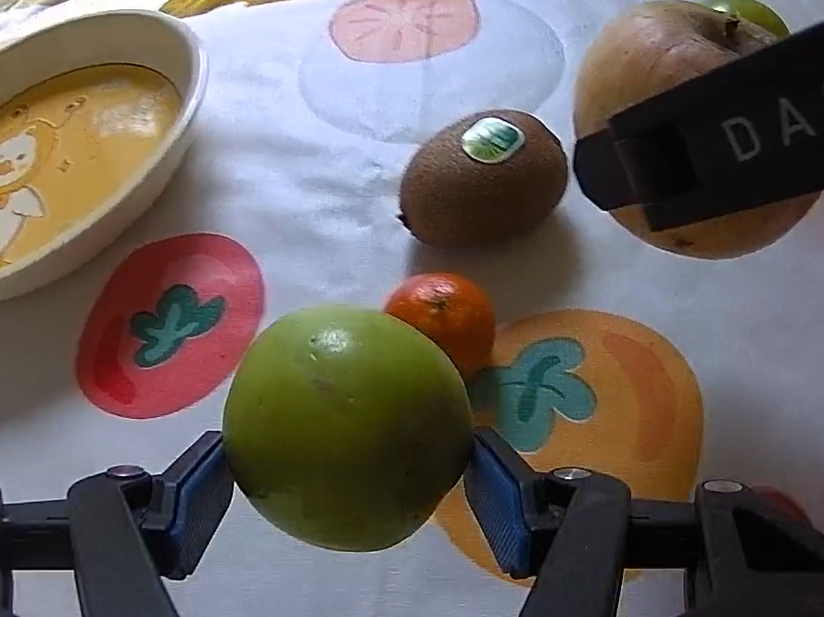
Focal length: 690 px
**Width across the large green fruit at pixel (348, 425), please. I need it in millimeters. Digits only.**
47

